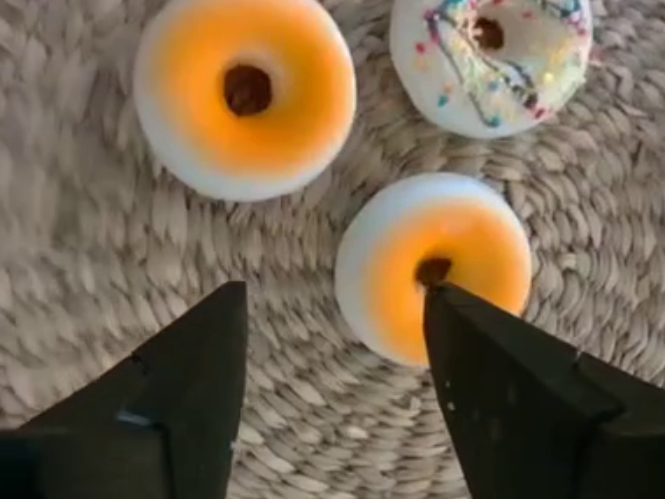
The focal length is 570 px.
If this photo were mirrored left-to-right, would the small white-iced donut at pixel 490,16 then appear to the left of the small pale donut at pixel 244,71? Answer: yes
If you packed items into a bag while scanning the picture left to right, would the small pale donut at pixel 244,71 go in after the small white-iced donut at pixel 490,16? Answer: no
